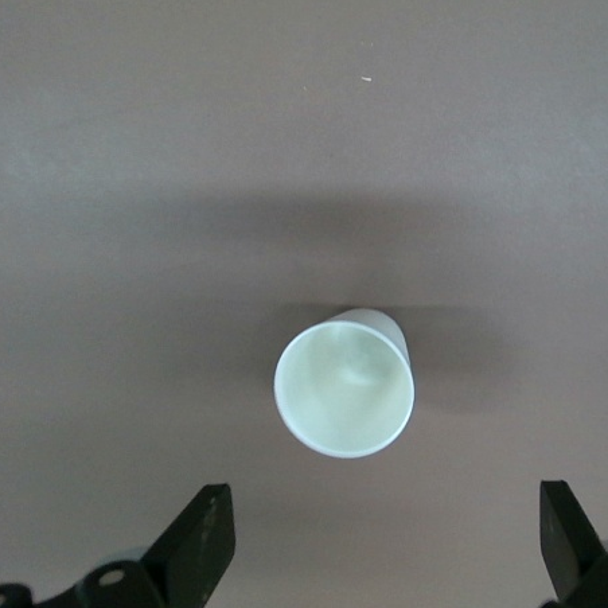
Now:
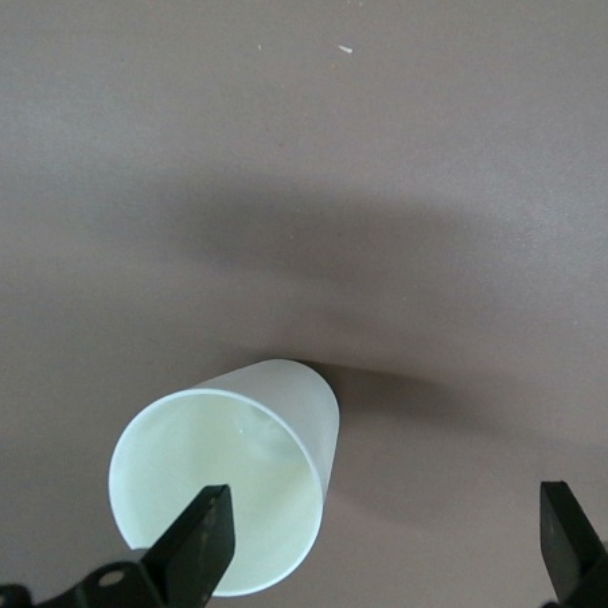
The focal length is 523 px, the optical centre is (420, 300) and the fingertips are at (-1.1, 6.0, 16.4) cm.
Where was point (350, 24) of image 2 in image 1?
[366, 60]
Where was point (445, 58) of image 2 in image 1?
[438, 72]
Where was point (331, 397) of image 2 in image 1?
[397, 329]
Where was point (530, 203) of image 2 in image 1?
[516, 166]
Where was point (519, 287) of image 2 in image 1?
[518, 228]
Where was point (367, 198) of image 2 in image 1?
[399, 183]
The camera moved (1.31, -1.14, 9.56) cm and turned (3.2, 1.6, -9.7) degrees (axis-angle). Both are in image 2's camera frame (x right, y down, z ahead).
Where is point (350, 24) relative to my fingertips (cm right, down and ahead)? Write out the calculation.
In image 1: (366, 60)
Lens distortion: small
Without the rotation = (366, 60) rotated by (-3.2, -1.6, 9.7) degrees = (391, 87)
Parallax in y = 87 - 24 = 63 px
Pixels from centre = 87 - 300 = -213 px
Depth = (focal length · move down - pixels from centre · move ahead) / parallax = (523 · (-1.14) - (-213) · 9.56) / 63 = (-596.22 - (-2036.28)) / 63 = 1440.06 / 63 = 22.9 cm
Right of the camera = (x - centre x) · depth / focal length = (350 - 420) · 22.9 / 523 = -3.1 cm
Down from the camera = (y - centre y) · depth / focal length = (24 - 300) · 22.9 / 523 = -12.1 cm
Offset = (right, down, depth) - fingertips = (-3.1, -12.1, 22.9) - (-1.1, 6.0, 16.4) = (-2.0, -18.1, 6.5) cm
Would closing now pinch that exact spot? no
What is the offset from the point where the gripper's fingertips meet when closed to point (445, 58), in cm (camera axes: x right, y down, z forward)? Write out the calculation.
In image 1: (438, 72)
Lens distortion: small
Without the rotation = (438, 72) rotated by (-3.2, -1.6, 9.7) degrees = (458, 111)
Parallax in y = 111 - 58 = 53 px
Pixels from centre = 111 - 300 = -189 px
Depth = (focal length · move down - pixels from centre · move ahead) / parallax = (523 · (-1.14) - (-189) · 9.56) / 53 = (-596.22 - (-1806.84)) / 53 = 1210.62 / 53 = 22.8 cm
Right of the camera ≈ 1.1 cm
Down from the camera ≈ -10.7 cm
Offset = (right, down, depth) - fingertips = (1.1, -10.7, 22.8) - (-1.1, 6.0, 16.4) = (2.2, -16.7, 6.4) cm
Would closing now pinch that exact spot? no
